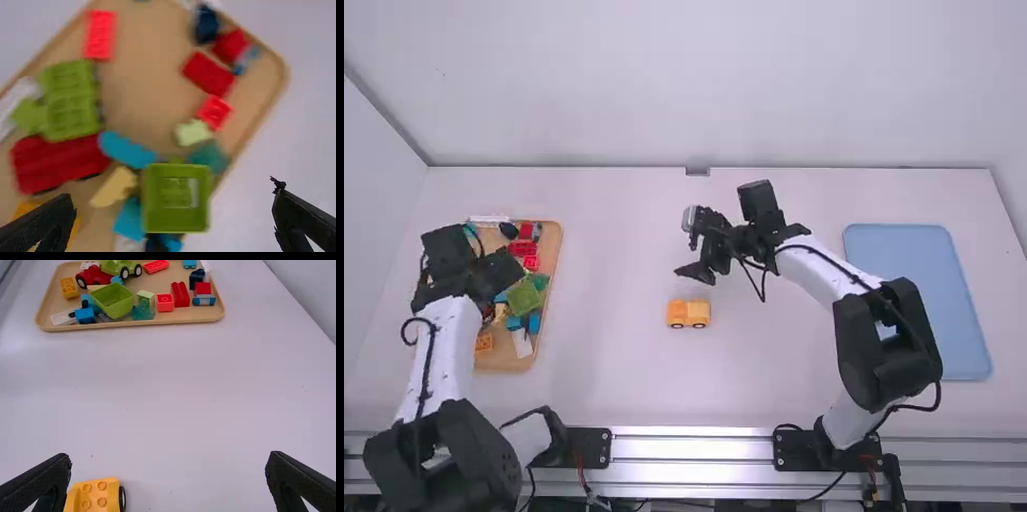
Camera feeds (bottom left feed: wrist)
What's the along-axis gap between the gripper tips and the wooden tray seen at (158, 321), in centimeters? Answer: The wooden tray seen at (158, 321): 34.8 centimeters.
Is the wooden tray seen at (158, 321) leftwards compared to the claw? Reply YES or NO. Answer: YES
